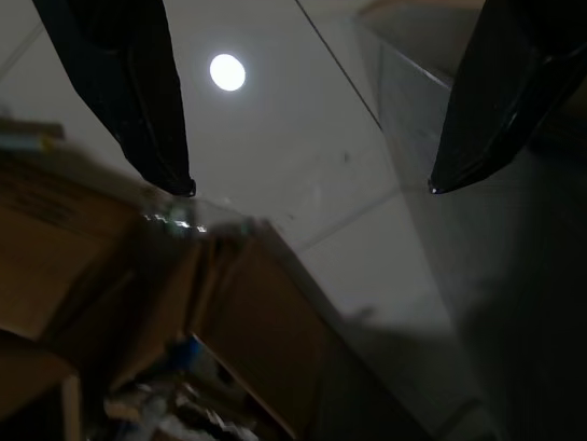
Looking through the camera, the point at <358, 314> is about 919 mm away.
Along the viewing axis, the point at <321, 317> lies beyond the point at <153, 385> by 333 mm.
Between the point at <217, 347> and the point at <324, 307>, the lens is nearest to the point at <217, 347>.
